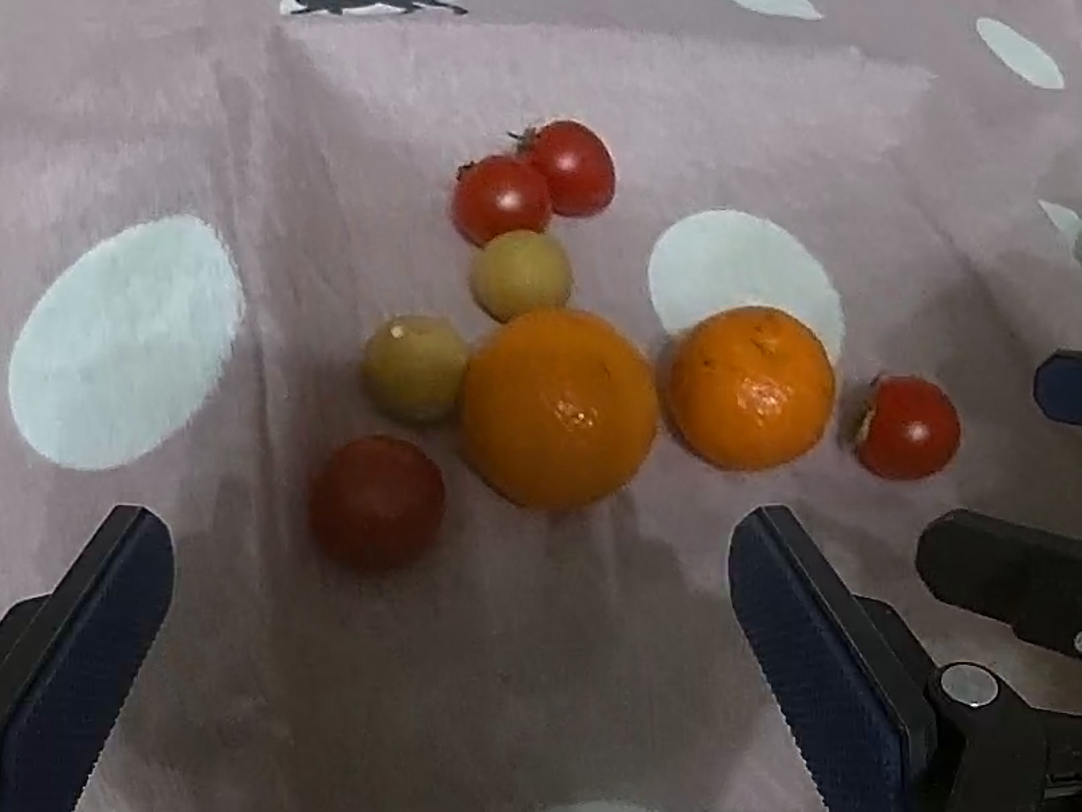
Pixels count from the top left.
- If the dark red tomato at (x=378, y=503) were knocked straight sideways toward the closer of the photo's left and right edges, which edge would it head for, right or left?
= left
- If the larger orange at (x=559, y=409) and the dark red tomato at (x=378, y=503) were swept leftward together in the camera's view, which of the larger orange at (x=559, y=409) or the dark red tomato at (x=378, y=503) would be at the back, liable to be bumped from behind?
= the larger orange
